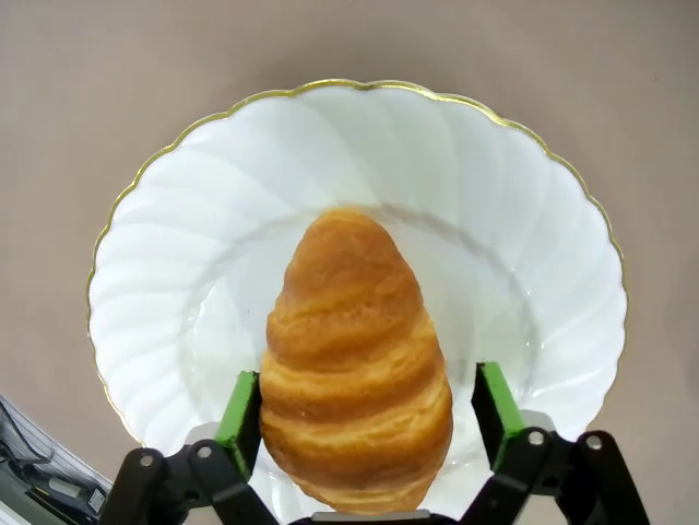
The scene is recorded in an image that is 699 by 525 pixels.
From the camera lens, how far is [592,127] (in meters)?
0.112

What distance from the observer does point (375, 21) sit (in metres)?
0.103

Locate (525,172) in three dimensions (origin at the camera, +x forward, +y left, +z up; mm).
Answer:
(108, -53, 29)

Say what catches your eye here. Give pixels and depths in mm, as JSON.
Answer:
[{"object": "white plate", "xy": [163, 219], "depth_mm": 119}, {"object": "bread", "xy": [356, 361], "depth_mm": 107}]

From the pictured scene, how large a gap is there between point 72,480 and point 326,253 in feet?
2.146

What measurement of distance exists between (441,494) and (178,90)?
0.692ft

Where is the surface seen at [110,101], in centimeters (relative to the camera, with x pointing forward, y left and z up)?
(11.3, 8.5, 6.0)

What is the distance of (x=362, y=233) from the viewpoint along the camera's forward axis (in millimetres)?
110

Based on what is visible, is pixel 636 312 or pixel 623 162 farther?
pixel 636 312

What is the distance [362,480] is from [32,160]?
0.174m

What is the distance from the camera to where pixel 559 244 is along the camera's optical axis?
0.118m

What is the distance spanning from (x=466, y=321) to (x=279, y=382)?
6.9 cm

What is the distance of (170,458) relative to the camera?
0.092 metres

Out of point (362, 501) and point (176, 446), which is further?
point (176, 446)

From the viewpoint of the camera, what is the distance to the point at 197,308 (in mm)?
136

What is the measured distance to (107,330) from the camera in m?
0.136

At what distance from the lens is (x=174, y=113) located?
11.6cm

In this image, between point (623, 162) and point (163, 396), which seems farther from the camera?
point (163, 396)
